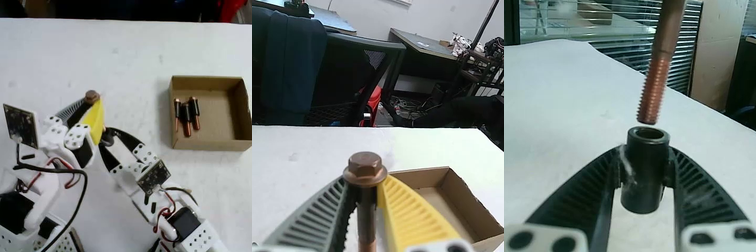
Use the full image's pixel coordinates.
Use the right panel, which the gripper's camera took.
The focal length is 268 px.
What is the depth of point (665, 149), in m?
0.129
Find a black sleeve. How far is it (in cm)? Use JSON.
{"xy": [646, 169], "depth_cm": 12.5}
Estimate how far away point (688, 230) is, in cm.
8.2
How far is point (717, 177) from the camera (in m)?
0.359
